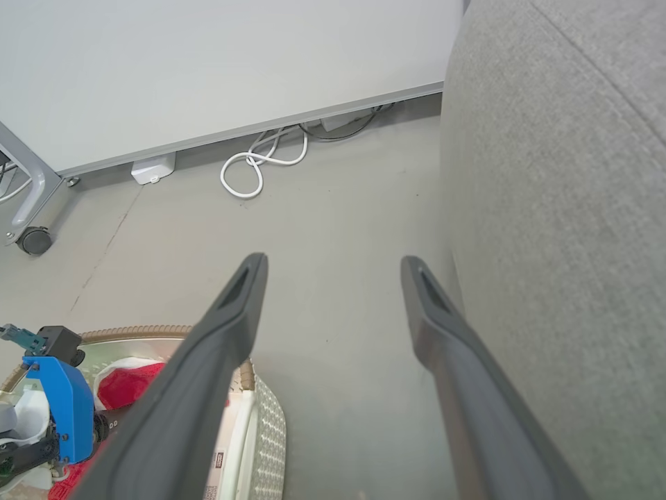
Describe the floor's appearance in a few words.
Smooth, plain grey floor
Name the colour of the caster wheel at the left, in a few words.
Black or dark grey
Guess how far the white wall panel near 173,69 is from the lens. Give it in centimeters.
59.0 centimetres
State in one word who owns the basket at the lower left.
Unknown
